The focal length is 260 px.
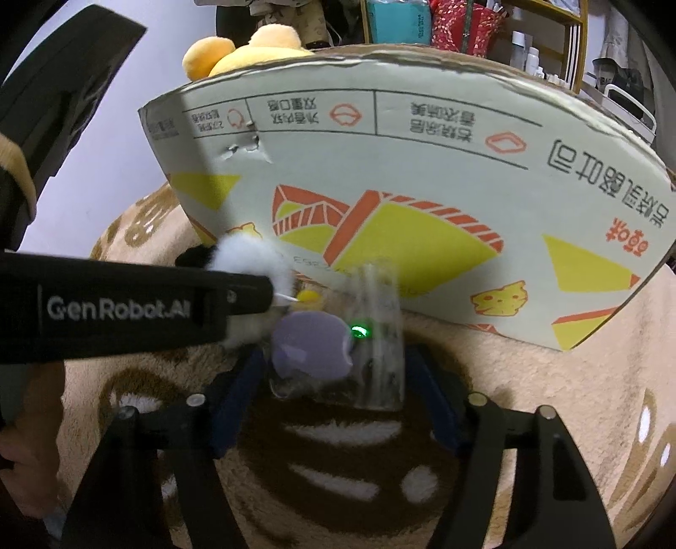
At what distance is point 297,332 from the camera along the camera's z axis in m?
0.096

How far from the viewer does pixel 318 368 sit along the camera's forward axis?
0.317ft

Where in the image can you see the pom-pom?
(249, 257)

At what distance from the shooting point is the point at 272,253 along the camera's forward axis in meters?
0.129

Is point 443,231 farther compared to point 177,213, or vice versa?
point 177,213

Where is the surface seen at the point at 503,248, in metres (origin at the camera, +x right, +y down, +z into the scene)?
(0.056, -0.011, 0.075)

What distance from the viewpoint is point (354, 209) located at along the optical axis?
89 millimetres

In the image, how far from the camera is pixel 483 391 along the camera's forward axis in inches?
4.11

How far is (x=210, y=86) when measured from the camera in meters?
0.061

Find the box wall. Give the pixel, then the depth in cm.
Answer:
(422, 168), 6.5 cm

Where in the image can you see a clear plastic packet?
(375,338)

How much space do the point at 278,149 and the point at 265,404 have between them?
0.379 ft

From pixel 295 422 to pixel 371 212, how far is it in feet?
0.331

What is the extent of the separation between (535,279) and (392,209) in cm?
6.1

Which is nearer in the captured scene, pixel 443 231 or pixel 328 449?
pixel 443 231

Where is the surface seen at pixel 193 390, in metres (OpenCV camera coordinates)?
(-0.079, 0.061, 0.119)

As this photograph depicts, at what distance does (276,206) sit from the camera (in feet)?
0.340

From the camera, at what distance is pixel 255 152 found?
0.271 ft

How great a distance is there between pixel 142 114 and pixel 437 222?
0.140 meters

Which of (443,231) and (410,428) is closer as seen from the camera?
(443,231)
